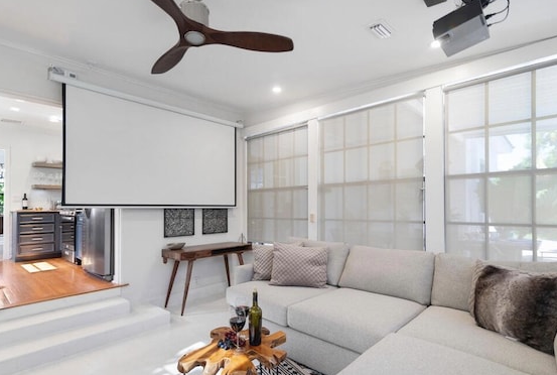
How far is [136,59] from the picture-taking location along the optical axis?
2841 millimetres

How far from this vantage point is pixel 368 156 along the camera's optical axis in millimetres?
3305

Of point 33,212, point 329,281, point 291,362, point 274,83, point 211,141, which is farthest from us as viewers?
point 33,212

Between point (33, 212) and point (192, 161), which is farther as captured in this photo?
point (33, 212)

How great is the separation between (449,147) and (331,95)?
145 cm

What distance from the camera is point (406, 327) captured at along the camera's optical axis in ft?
6.05

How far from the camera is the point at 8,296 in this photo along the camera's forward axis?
2.81 meters

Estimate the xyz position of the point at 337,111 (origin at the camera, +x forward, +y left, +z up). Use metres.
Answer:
(3.50, -0.69, 0.89)

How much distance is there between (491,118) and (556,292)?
1.62 meters

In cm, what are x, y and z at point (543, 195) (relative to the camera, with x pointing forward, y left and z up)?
(234, -207, -6)

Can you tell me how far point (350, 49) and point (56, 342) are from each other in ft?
11.0

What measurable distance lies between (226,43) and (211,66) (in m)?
1.12

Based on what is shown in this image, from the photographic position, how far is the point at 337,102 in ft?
11.5

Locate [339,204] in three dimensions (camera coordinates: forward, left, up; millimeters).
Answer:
(3505, -720, -196)

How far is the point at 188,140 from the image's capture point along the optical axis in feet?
12.4

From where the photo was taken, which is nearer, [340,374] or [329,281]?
[340,374]

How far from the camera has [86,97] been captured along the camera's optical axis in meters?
2.90

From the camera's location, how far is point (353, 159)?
3.42 m

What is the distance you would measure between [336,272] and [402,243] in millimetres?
782

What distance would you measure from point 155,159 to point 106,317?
1.68m

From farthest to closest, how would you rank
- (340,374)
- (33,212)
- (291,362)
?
(33,212), (291,362), (340,374)

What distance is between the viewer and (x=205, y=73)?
10.3 feet

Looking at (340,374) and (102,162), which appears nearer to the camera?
(340,374)
